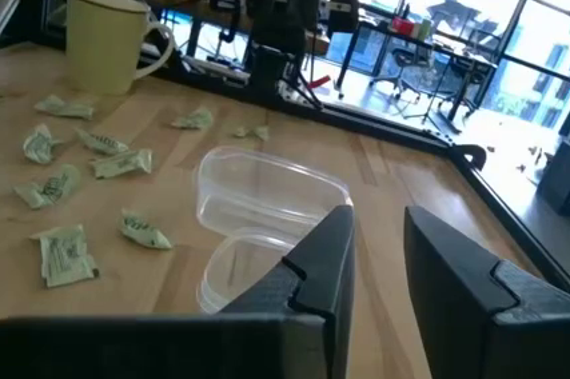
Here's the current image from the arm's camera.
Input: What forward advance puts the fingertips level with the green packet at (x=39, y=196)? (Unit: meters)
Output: Approx. 0.209 m.
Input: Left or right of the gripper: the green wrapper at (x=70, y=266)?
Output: Left.
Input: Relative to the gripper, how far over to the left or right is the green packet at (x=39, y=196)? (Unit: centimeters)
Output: Left: 25.4 cm.
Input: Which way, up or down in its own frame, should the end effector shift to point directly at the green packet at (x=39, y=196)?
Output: Down.
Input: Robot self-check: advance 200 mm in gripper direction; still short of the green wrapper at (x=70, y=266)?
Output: No.
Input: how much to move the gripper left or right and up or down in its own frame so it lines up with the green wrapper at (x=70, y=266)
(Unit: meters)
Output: Left: 0.198 m; down: 0.116 m.
